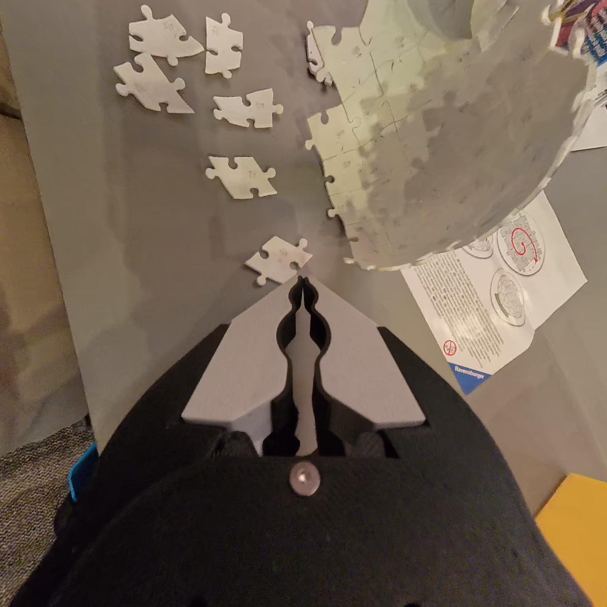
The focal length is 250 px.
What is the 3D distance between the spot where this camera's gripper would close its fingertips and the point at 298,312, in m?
0.023

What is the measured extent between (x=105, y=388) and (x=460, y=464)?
0.483 feet

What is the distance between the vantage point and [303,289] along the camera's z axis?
128 millimetres

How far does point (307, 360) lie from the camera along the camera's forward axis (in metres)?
0.159

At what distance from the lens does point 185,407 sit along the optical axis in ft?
0.219

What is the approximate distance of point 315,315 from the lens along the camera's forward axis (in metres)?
0.103

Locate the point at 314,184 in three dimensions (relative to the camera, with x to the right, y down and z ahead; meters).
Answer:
(0.008, -0.083, 0.176)

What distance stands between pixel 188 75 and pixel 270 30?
0.074 metres

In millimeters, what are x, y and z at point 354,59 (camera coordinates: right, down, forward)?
(29, -140, 146)

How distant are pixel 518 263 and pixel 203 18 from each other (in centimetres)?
30.9

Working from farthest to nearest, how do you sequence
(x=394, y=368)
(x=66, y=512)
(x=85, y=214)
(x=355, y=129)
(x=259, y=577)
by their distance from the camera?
(x=66, y=512)
(x=355, y=129)
(x=85, y=214)
(x=394, y=368)
(x=259, y=577)

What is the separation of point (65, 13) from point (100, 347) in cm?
18.2

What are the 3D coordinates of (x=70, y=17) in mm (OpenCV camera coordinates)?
(-127, -156, 139)

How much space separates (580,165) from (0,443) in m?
0.568

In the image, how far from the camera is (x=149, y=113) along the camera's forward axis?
146 mm

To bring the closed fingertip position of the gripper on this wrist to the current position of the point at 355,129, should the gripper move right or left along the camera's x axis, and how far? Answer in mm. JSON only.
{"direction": "right", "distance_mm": 34}

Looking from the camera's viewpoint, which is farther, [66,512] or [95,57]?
[66,512]

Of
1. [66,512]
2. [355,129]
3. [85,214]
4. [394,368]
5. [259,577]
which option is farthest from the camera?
[66,512]

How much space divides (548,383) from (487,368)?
0.076 meters

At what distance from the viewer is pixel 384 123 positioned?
162mm

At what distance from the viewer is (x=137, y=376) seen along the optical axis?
0.421 feet

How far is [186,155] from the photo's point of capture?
0.150 m

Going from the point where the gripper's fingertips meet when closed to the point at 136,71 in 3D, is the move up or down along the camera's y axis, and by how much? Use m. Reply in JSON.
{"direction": "up", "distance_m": 0.117}

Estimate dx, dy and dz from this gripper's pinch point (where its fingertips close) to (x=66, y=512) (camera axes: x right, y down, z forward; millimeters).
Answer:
(-441, 403, 321)

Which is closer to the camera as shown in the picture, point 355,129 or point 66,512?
point 355,129

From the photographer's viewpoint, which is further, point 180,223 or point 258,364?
point 180,223

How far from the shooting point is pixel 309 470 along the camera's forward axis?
0.170 ft
